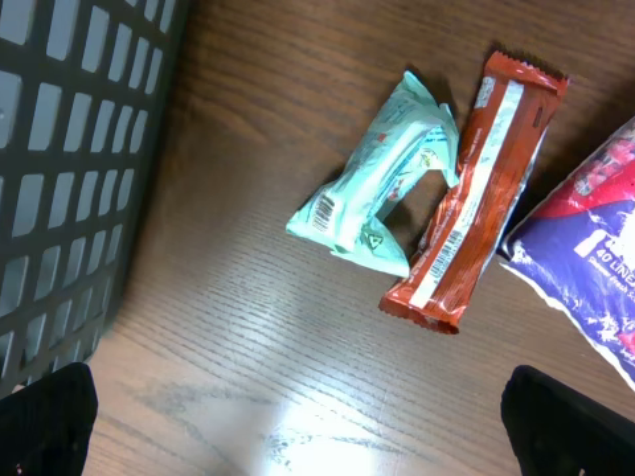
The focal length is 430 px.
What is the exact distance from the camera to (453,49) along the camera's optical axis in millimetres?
276

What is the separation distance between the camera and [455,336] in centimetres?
30.2

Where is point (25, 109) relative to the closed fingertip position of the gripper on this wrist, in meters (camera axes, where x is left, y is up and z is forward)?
(0.098, 0.080, 0.051)

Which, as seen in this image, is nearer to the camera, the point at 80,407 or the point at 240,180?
the point at 80,407

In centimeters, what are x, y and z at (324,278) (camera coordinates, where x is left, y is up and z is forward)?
(-0.5, -2.9, 30.5)

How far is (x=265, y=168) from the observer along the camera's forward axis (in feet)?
0.981

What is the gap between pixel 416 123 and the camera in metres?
0.241

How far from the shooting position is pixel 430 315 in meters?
0.273

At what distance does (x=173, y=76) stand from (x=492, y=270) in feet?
0.837

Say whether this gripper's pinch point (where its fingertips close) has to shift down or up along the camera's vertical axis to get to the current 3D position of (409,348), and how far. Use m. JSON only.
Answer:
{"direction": "down", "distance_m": 0.044}

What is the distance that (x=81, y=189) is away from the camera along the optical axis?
0.203 metres

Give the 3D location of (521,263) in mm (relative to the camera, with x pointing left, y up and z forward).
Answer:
(-113, -14, 243)

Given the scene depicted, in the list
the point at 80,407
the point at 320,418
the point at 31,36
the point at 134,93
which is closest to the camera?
the point at 80,407

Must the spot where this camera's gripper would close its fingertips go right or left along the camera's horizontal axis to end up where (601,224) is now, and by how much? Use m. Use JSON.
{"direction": "right", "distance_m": 0.152}

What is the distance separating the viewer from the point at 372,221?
0.839 feet

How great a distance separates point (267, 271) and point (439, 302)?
119mm

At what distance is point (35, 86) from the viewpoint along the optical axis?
0.484ft

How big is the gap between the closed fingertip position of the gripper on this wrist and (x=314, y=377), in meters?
0.232

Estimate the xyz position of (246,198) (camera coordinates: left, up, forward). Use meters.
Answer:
(0.050, 0.028, 0.303)

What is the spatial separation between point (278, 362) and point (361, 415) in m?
0.072

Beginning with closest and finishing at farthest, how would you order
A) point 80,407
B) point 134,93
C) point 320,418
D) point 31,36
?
point 80,407
point 31,36
point 134,93
point 320,418

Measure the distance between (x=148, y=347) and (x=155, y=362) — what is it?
0.045ft

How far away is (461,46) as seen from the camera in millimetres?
275

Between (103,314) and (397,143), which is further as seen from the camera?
(103,314)

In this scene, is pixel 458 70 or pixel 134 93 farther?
pixel 458 70

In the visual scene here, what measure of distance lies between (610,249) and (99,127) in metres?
0.265

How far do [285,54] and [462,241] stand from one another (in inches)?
6.59
